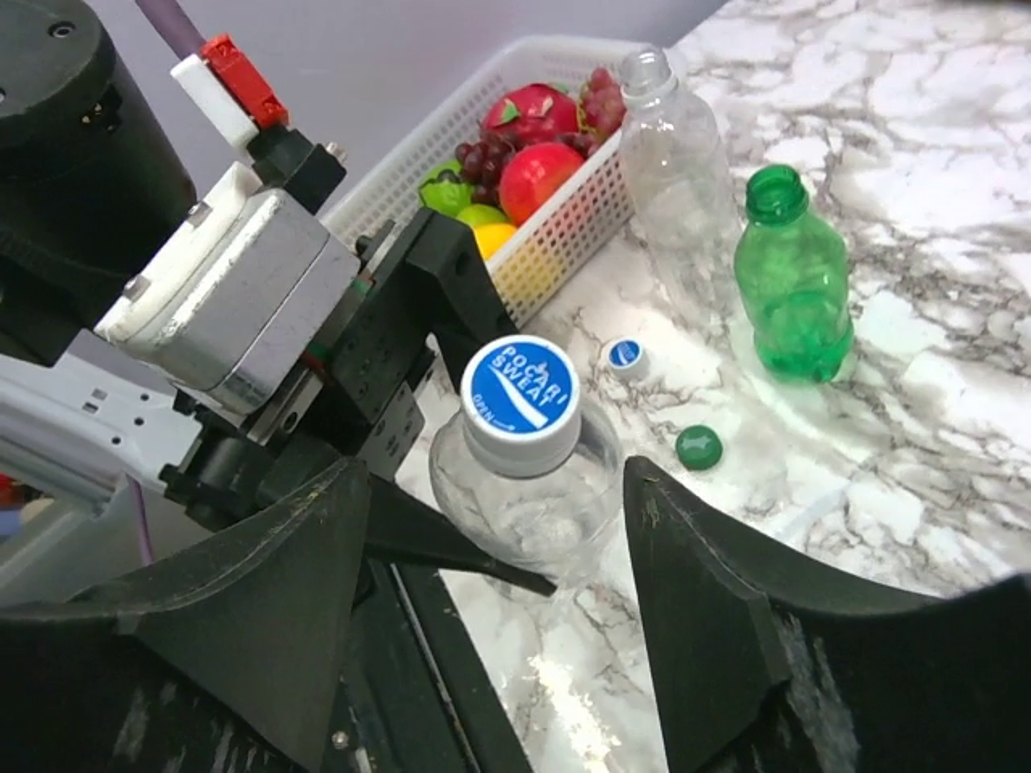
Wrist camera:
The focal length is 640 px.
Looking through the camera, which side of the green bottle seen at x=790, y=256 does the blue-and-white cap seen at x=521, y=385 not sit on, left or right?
Right.
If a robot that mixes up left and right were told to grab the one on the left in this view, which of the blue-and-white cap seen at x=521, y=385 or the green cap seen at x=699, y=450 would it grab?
The green cap.
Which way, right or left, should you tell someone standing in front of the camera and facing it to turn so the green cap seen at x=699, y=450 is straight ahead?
Left.
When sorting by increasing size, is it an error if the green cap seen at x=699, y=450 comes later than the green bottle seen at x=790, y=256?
Yes.
